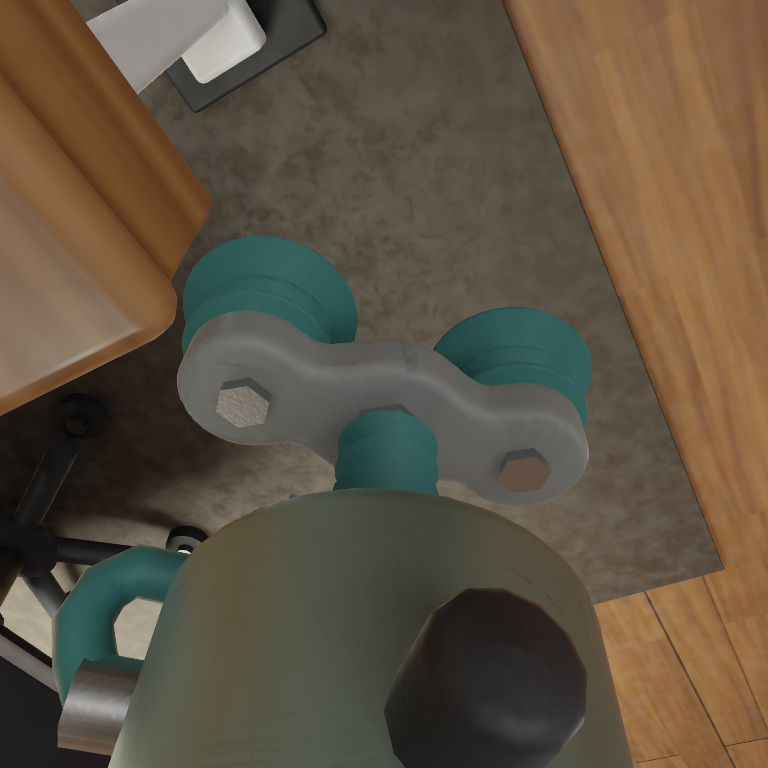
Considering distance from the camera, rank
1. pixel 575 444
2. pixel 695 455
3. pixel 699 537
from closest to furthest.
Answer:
pixel 575 444 → pixel 695 455 → pixel 699 537

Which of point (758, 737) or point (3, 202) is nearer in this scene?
point (3, 202)

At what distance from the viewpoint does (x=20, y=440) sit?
1351 millimetres

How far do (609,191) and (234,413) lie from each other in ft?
3.330

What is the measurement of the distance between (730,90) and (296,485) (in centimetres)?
100.4

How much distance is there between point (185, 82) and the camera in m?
0.922

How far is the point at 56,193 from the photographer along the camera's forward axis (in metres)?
0.269

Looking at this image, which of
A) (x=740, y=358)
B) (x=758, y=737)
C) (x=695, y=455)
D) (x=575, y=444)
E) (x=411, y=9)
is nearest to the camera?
(x=575, y=444)

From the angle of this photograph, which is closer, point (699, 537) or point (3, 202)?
point (3, 202)

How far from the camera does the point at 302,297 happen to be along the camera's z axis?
0.118 m

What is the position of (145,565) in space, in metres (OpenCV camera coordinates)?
(-0.028, 0.021, 0.080)

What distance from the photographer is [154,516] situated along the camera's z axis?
4.842 ft

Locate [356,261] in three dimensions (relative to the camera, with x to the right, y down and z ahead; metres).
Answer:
(-0.044, -0.194, 1.089)

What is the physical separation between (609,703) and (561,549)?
1.517 meters

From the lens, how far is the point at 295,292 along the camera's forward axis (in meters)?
0.118

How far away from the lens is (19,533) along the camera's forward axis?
4.397 ft

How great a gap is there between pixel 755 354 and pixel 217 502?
106.5cm

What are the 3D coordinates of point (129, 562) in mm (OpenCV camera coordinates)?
(-29, 20, 79)

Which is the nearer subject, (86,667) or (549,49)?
(86,667)

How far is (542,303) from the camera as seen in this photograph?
1124 millimetres

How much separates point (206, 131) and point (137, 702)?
3.325ft

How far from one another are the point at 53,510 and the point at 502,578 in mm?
1605

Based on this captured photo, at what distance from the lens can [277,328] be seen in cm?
10.8
